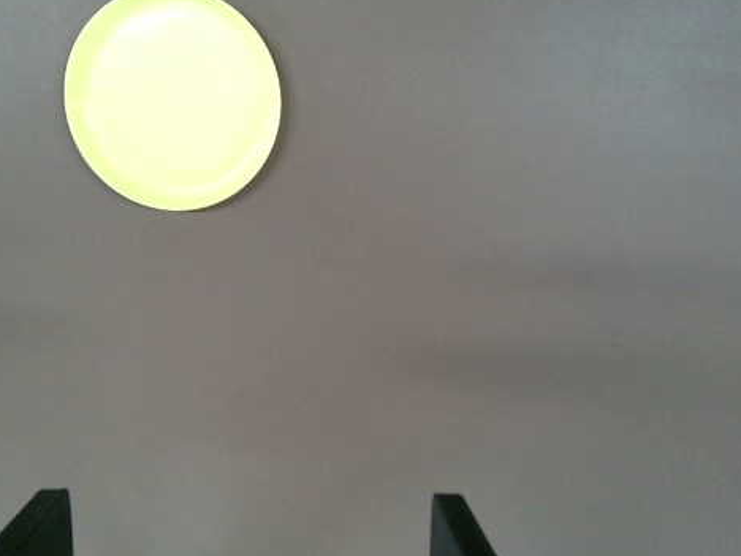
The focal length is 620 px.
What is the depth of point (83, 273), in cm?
57.9
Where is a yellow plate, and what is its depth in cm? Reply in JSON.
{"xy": [173, 84], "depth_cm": 52.8}
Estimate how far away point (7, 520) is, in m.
0.655
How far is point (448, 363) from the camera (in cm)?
59.8
